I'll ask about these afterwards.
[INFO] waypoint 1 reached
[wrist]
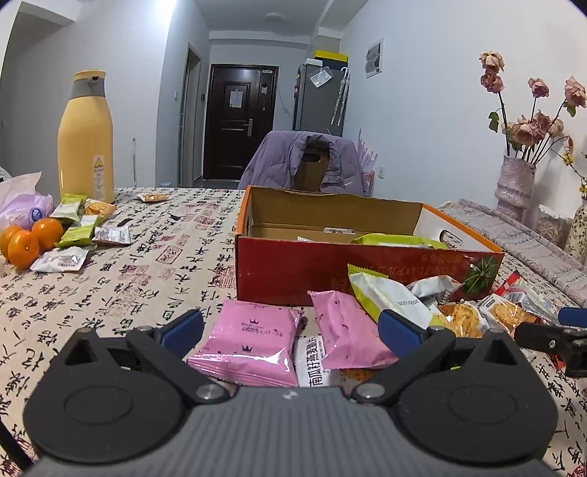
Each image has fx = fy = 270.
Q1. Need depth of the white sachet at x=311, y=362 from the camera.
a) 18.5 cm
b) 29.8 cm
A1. a) 18.5 cm

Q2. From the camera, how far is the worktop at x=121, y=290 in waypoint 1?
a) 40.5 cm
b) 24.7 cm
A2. b) 24.7 cm

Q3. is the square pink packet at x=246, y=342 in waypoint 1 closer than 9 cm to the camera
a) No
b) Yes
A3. a) No

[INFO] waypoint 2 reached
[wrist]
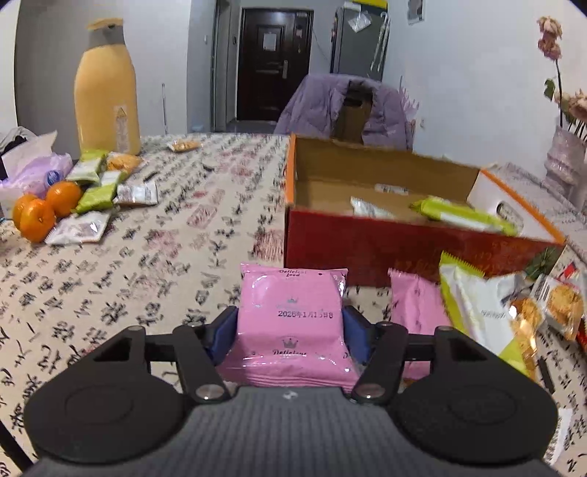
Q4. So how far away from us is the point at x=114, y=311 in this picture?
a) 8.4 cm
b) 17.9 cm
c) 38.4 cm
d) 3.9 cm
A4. b) 17.9 cm

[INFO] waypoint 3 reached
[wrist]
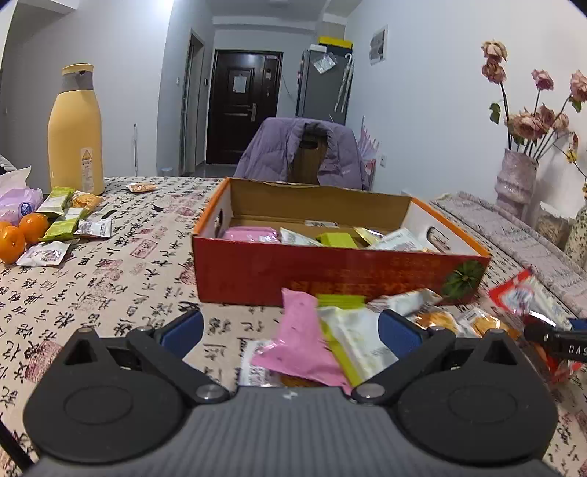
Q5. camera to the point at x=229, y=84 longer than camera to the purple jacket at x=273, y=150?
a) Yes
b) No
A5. a) Yes

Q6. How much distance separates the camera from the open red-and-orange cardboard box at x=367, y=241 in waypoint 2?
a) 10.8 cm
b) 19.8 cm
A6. b) 19.8 cm

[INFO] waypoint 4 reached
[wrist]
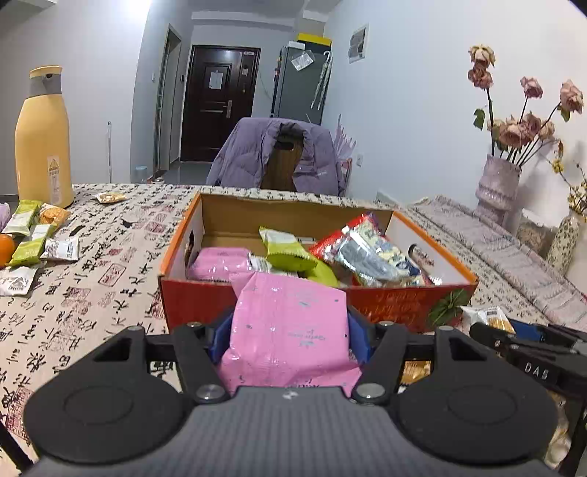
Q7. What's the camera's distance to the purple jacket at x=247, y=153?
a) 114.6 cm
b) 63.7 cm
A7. a) 114.6 cm

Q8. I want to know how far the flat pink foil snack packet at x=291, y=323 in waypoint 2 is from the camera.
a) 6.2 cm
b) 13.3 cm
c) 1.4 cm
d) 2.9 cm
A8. b) 13.3 cm

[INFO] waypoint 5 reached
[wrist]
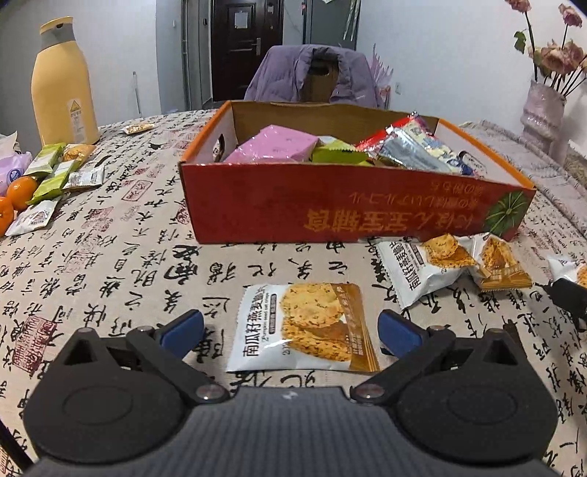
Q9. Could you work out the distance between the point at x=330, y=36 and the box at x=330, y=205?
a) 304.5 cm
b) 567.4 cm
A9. a) 304.5 cm

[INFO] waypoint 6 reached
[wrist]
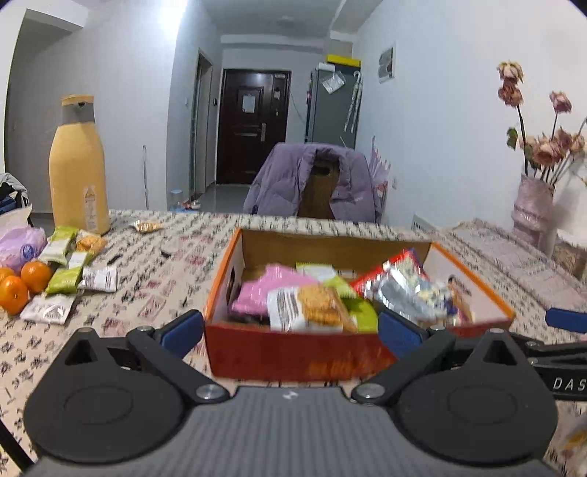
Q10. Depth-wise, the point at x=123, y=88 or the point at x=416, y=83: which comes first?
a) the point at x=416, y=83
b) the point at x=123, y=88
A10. a) the point at x=416, y=83

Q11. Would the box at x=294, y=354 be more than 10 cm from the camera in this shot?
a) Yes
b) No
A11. a) Yes

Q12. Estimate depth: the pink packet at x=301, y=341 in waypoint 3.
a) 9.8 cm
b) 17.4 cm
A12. b) 17.4 cm

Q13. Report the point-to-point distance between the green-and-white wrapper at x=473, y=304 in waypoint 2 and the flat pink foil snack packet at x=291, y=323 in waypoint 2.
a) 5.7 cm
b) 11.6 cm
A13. b) 11.6 cm

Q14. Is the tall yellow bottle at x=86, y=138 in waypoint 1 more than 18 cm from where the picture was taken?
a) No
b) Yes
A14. b) Yes

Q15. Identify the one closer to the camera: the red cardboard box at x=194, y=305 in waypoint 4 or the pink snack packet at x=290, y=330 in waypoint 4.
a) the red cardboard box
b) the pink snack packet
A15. b) the pink snack packet

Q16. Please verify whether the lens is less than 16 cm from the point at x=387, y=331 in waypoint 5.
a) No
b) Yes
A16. b) Yes

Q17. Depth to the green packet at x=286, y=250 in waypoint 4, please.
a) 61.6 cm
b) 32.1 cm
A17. b) 32.1 cm

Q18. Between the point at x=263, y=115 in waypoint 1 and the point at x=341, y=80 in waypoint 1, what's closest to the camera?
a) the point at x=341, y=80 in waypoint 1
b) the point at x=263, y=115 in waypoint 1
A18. a) the point at x=341, y=80 in waypoint 1

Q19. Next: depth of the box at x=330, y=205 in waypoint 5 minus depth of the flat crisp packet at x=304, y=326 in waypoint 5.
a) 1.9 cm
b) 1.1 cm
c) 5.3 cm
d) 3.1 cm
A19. c) 5.3 cm

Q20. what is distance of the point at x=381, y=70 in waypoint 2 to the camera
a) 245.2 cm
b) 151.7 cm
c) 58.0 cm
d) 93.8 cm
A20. a) 245.2 cm

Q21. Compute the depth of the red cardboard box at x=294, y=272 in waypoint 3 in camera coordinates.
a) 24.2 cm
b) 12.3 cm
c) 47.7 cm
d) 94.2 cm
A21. a) 24.2 cm

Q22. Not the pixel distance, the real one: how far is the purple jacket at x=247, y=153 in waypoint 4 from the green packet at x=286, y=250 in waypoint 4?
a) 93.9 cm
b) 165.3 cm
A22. a) 93.9 cm

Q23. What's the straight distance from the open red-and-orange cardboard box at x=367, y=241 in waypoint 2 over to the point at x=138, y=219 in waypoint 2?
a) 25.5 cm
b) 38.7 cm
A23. a) 25.5 cm

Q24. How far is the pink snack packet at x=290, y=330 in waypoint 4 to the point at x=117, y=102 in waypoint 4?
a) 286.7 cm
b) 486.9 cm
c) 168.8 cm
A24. a) 286.7 cm

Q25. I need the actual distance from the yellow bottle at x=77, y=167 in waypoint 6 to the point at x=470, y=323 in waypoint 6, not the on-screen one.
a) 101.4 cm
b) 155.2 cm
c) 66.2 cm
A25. c) 66.2 cm

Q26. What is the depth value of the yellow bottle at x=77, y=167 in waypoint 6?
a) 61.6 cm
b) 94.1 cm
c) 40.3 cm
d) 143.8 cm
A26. c) 40.3 cm

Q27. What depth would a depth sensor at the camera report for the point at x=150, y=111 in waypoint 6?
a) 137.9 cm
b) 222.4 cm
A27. b) 222.4 cm

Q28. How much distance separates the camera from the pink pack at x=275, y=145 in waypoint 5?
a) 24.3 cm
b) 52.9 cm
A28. a) 24.3 cm

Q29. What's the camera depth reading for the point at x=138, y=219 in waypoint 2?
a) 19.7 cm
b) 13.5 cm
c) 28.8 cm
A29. c) 28.8 cm

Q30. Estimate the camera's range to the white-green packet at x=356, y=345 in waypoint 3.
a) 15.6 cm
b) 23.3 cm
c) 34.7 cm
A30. a) 15.6 cm

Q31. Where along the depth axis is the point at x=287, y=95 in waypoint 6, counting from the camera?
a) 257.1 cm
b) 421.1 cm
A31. b) 421.1 cm

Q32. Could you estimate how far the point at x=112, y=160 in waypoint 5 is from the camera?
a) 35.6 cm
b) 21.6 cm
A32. a) 35.6 cm

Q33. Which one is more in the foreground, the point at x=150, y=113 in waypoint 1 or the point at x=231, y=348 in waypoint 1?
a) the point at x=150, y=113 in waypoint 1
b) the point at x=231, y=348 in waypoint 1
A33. b) the point at x=231, y=348 in waypoint 1

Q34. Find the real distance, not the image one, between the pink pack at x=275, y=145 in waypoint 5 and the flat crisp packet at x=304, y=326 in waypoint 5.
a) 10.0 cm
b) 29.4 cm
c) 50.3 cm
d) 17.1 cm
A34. d) 17.1 cm

